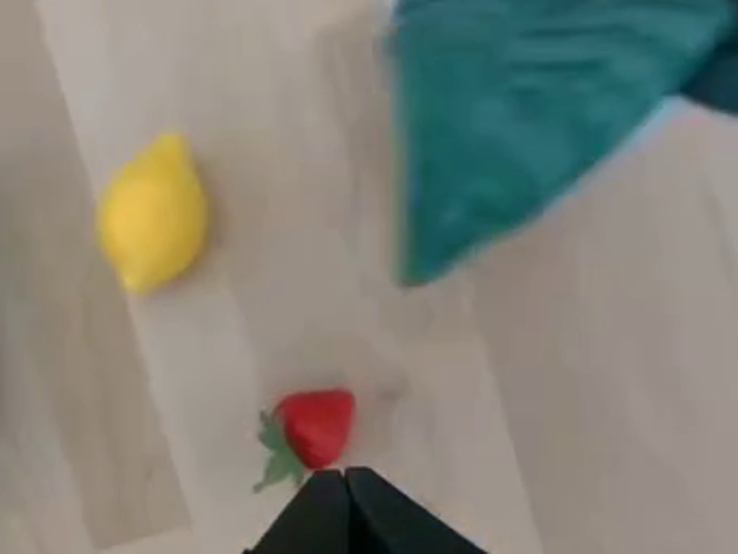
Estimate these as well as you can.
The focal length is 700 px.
When swapping the lemon seen at column 152, row 206 and the red strawberry seen at column 304, row 428, which object travels toward the left of the frame: the red strawberry seen at column 304, row 428 or the lemon seen at column 152, row 206? Answer: The red strawberry.
If you sort the red strawberry seen at column 304, row 428 and the lemon seen at column 152, row 206 by x ascending, which is at index 0, the red strawberry seen at column 304, row 428 or the lemon seen at column 152, row 206? Answer: The lemon.
If the picture were mirrored top-to-bottom, would the lemon seen at column 152, row 206 then sit nearer the top edge than the red strawberry seen at column 304, row 428? Answer: No.
